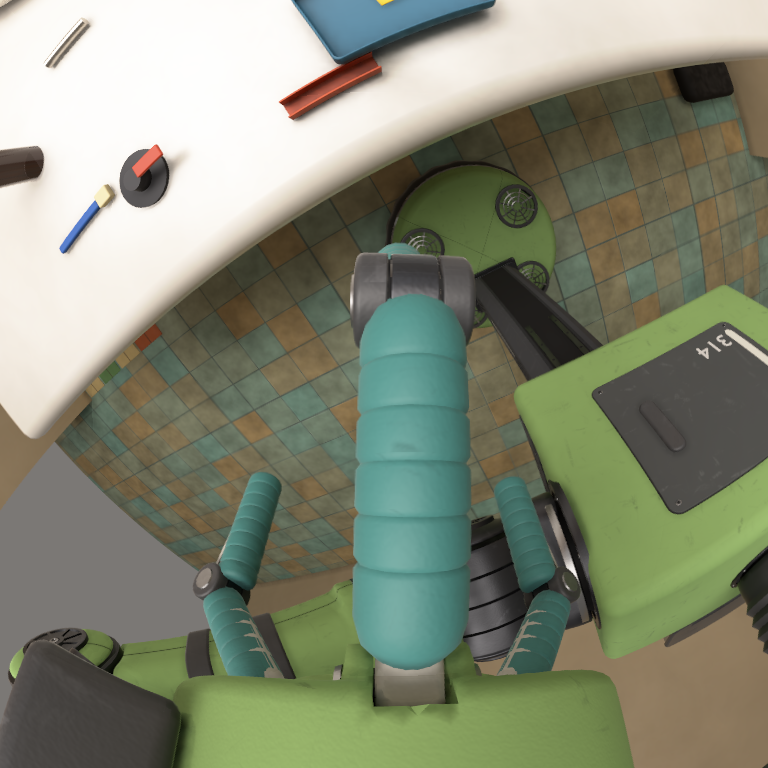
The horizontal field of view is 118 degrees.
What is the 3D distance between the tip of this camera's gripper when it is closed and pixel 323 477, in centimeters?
185.3

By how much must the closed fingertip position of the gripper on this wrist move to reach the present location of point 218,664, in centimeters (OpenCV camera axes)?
(-9.6, 14.1, 2.3)

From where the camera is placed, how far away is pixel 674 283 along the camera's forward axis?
129.6cm

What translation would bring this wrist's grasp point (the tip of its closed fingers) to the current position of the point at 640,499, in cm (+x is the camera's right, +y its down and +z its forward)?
(15.2, 5.3, 4.9)

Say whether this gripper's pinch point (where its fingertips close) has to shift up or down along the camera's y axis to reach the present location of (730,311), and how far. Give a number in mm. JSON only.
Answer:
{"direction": "up", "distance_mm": 83}

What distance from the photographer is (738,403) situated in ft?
0.569

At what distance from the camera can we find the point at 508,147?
107.3cm

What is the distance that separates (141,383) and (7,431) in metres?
0.773

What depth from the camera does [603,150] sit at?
3.408 ft

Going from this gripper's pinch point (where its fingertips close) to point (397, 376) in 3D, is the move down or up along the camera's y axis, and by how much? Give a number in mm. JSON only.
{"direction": "up", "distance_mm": 17}

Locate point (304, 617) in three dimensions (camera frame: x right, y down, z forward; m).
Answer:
(-0.050, 0.147, 0.198)

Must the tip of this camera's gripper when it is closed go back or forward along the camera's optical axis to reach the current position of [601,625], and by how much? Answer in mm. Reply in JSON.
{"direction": "forward", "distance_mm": 44}

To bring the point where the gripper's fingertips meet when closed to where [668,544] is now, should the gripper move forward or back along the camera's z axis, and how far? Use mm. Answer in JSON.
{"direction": "forward", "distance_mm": 18}

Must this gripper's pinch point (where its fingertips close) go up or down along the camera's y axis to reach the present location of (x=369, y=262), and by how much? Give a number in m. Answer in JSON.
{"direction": "up", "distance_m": 0.032}

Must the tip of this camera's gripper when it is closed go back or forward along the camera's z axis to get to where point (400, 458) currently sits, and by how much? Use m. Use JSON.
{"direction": "back", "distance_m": 0.092}

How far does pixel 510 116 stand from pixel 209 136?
109.8 cm

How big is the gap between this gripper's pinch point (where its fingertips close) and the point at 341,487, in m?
1.894

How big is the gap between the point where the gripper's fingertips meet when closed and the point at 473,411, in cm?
159.0

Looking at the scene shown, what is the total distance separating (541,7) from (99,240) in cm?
74.3

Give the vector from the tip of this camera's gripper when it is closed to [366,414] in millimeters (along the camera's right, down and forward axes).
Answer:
(-5, -13, -88)
